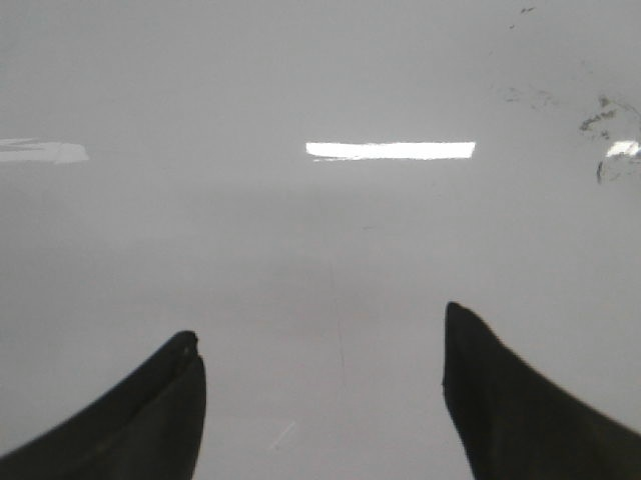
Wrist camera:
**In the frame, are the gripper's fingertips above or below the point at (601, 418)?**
above

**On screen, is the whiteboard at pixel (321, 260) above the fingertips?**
yes

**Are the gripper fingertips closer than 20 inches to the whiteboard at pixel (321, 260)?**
yes

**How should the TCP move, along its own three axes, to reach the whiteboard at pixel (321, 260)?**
left: 0.1 inches, down: 3.0 inches, forward: 8.9 inches

